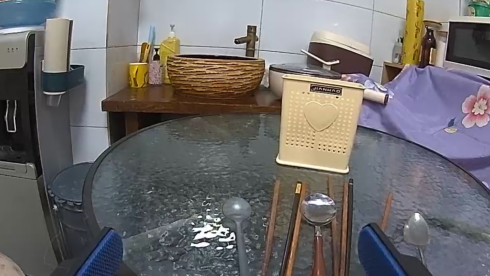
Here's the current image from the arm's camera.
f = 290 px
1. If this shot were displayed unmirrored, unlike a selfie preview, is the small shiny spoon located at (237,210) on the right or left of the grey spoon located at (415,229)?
left
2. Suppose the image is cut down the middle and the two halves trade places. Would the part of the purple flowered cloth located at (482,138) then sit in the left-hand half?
yes
